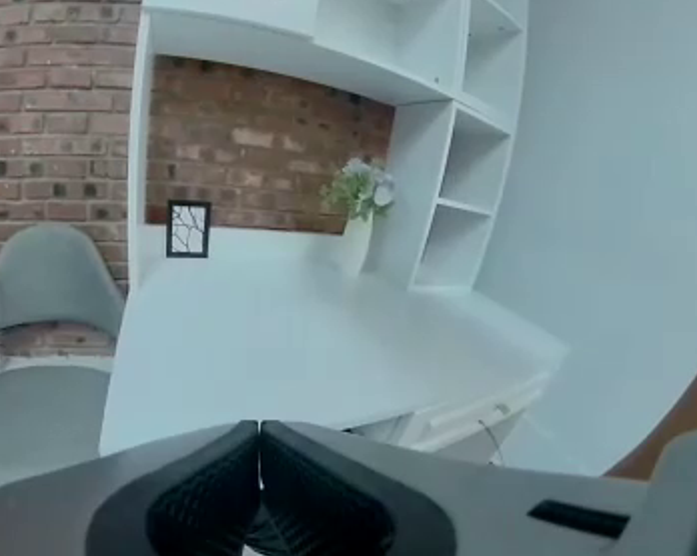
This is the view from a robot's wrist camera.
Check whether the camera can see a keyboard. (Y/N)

N

Is the spot at (491, 69) more in the foreground than the spot at (77, 217)? (Y/N)

N

what is distance of the small plant to the camera
Answer in a sentence.

In camera coordinates, the small plant has a depth of 724 mm.

What distance separates the spot at (61, 359) from the camera? Answer in a sentence.

The estimated depth of the spot at (61, 359) from the camera is 650 mm.

